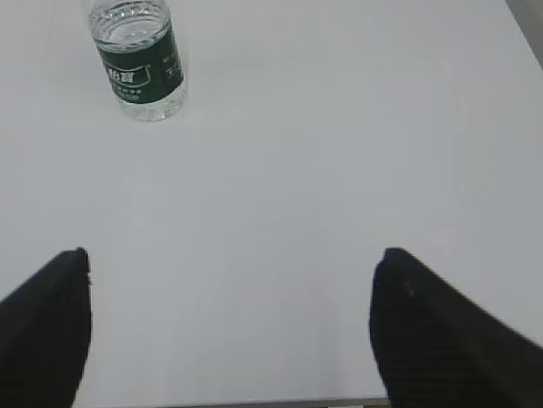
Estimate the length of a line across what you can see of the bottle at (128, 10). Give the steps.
True size ≈ 5.3 cm
Edges: (87, 21), (166, 1)
Apparent size = sqrt((166 - 87)^2 + (21 - 1)^2) = 81 px
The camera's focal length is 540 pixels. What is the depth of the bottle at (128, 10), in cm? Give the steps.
Depth = focal length * true size / apparent size = 540 * 5.3 / 81 = 35.3 cm
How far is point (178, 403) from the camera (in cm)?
31.7
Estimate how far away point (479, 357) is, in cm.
7.8
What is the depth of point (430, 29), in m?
0.50
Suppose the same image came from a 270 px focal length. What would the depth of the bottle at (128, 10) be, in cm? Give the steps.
Depth = focal length * true size / apparent size = 270 * 5.3 / 81 = 17.7 cm
